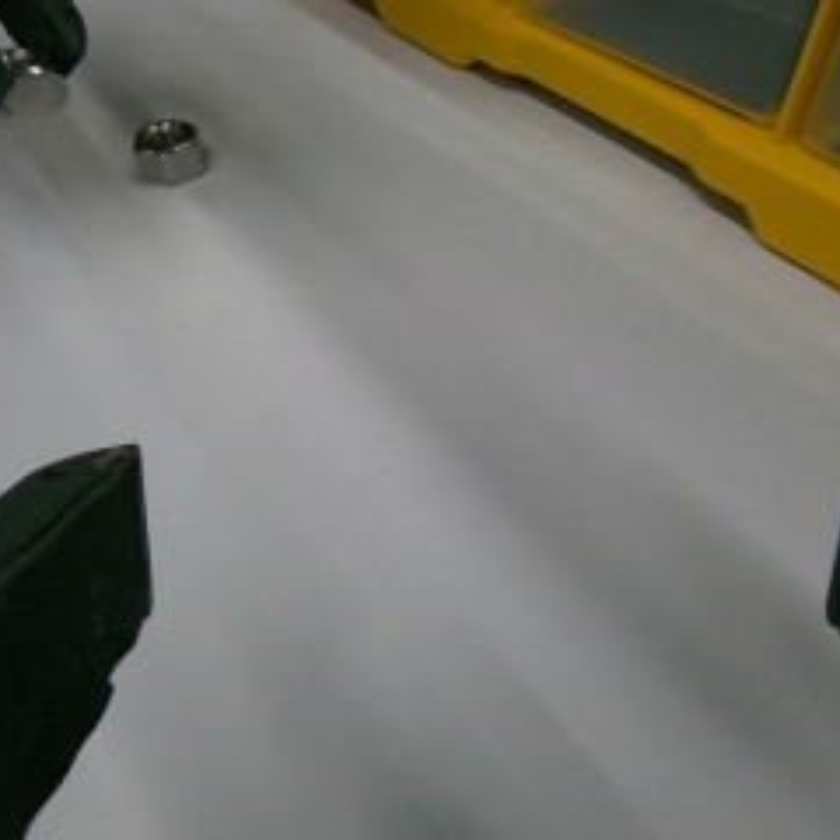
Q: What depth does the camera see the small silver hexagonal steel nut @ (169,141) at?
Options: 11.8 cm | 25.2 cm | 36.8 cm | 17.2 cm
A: 25.2 cm
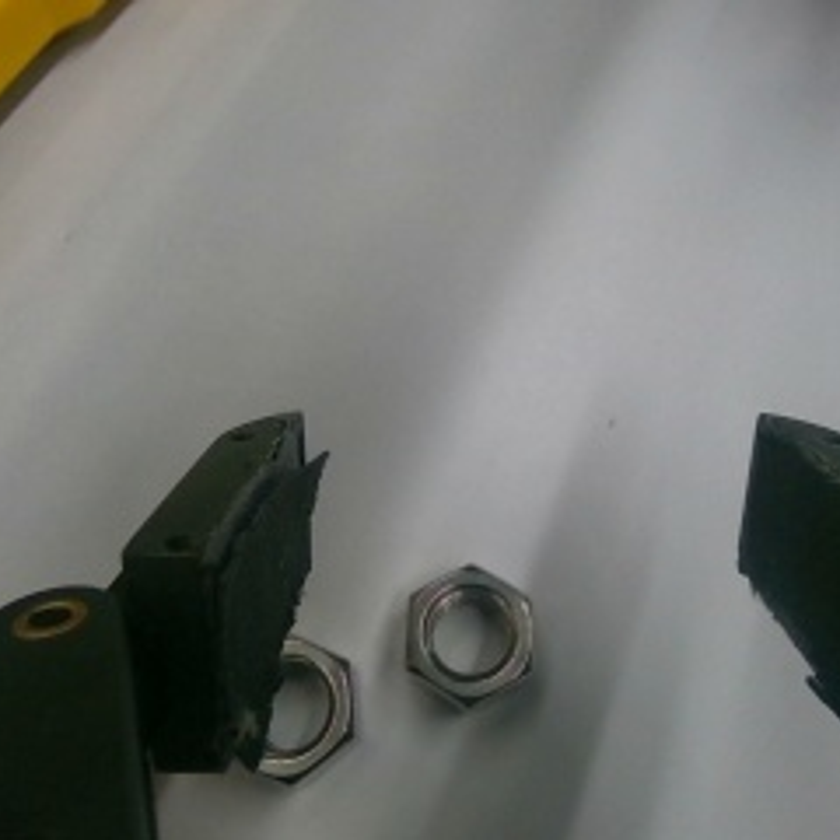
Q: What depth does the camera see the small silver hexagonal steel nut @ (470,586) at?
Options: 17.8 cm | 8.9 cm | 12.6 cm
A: 12.6 cm
